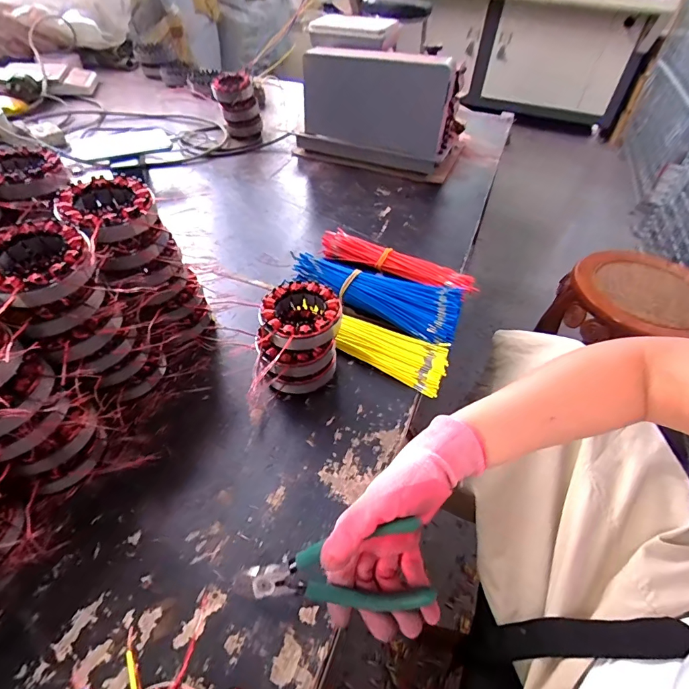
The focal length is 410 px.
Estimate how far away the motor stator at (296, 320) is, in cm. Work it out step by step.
Opposite edges: (259, 314), (342, 314)
Physical span ≈ 9.2 cm
Span in pixels = 342 − 259 = 83 px
Distance = focal length × physical span ÷ span in pixels = 410 × 9.2 ÷ 83 = 45.4 cm
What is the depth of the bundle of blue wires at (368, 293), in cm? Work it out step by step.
Opposite edges: (296, 277), (460, 316)
Physical span ≈ 24.0 cm
Span in pixels = √((460 − 296)² + (316 − 277)²) = 169 px
Distance = focal length × physical span ÷ span in pixels = 410 × 24.0 ÷ 169 = 58.2 cm
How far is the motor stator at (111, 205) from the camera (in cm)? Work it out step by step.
Opposite edges: (54, 211), (157, 208)
Physical span ≈ 10.4 cm
Span in pixels = √((157 − 54)² + (211 − 208)²) = 103 px
Distance = focal length × physical span ÷ span in pixels = 410 × 10.4 ÷ 103 = 41.4 cm
